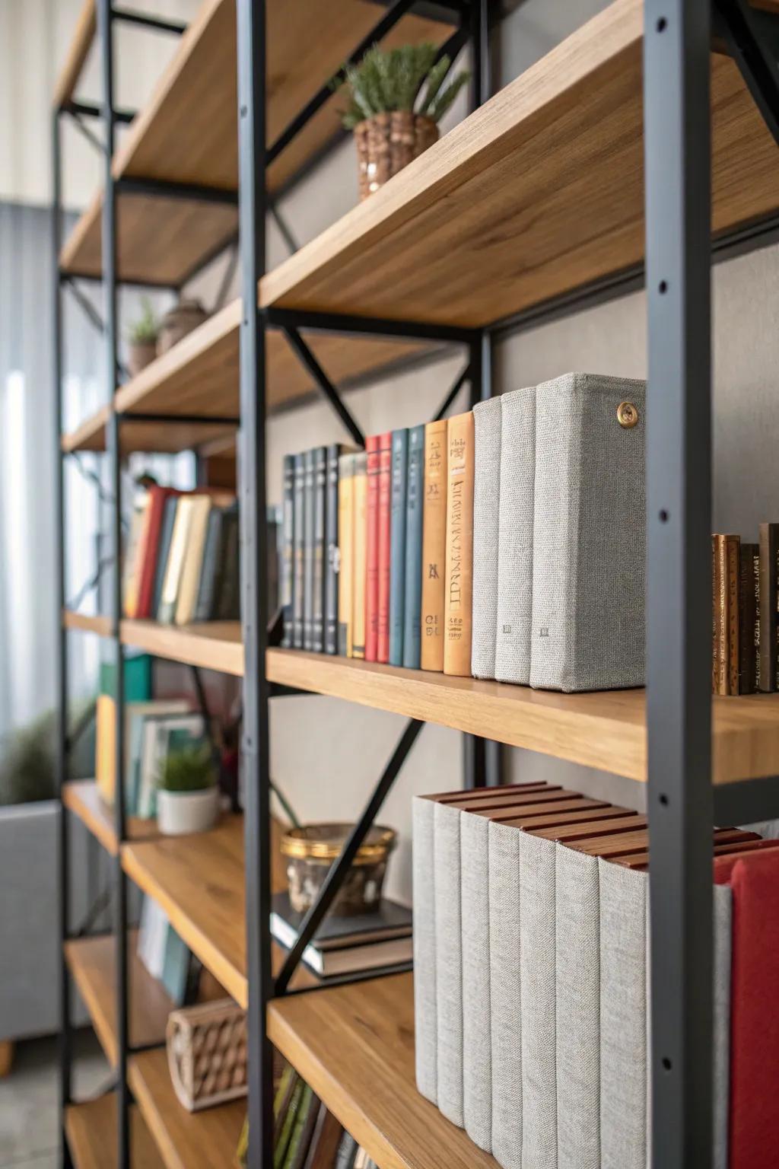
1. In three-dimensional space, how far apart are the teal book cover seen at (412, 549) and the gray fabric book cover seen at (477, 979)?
My estimate is 0.39 metres.
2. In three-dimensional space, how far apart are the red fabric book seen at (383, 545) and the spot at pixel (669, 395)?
My estimate is 0.54 metres.
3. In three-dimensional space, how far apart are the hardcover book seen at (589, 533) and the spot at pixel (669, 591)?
My estimate is 0.22 metres.
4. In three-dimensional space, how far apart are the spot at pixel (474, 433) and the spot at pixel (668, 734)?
My estimate is 0.42 metres.
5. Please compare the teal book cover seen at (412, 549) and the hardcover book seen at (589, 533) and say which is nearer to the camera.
Should be the hardcover book.
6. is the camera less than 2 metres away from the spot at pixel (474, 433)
yep
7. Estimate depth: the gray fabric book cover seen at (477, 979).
The depth is 1.34 metres.
